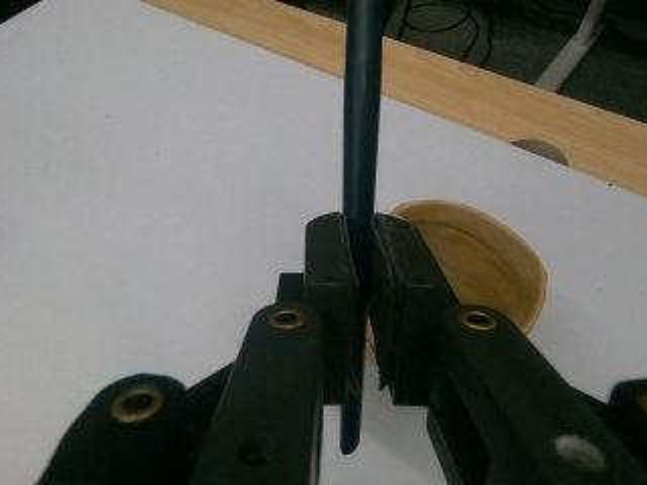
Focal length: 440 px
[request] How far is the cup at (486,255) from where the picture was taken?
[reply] ~213 mm
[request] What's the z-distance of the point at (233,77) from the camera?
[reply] ~395 mm
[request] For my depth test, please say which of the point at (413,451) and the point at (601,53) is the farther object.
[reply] the point at (601,53)
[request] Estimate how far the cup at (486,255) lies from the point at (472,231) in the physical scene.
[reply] ~15 mm
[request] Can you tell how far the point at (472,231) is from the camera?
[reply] ~208 mm
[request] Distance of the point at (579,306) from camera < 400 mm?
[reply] yep
